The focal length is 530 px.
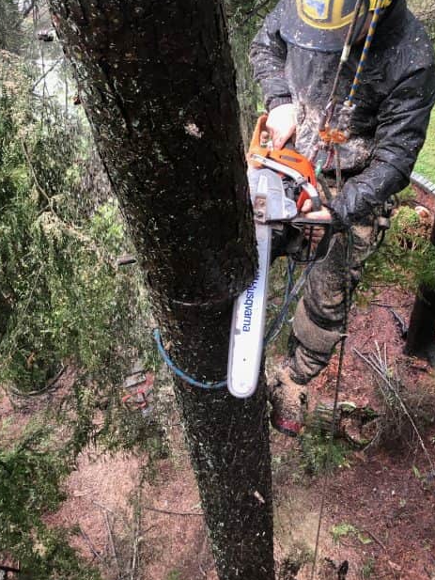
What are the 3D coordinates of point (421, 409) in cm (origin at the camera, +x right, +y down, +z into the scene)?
(211, 122, 542)

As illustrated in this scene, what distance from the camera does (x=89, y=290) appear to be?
11.5 ft

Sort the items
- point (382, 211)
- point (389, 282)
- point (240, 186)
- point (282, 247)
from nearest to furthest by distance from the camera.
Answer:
point (240, 186)
point (282, 247)
point (382, 211)
point (389, 282)

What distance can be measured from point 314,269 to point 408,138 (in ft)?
4.07

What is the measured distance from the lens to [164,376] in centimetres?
431

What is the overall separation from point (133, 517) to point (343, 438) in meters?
2.07

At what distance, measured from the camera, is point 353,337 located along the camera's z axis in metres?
6.44

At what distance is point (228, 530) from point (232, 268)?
1.47 meters

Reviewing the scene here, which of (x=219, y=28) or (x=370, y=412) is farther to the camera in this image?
(x=370, y=412)

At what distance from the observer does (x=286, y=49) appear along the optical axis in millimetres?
3049

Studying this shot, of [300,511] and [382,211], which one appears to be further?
[300,511]

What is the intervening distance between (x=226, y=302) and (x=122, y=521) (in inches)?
162

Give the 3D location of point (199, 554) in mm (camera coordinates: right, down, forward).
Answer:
(-132, 2177, 4633)

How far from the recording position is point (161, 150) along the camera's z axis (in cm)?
100

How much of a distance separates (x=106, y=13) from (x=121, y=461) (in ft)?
16.7

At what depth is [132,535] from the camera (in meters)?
4.80

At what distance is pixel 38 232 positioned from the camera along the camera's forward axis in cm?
327

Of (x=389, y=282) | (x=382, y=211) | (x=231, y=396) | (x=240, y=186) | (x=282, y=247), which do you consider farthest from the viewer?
(x=389, y=282)

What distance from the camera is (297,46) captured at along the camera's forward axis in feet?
8.88

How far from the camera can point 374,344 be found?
6.31 m

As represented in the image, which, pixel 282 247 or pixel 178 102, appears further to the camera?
pixel 282 247

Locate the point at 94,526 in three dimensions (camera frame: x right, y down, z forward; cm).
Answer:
(-107, 208, 499)

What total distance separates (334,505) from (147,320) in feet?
8.49
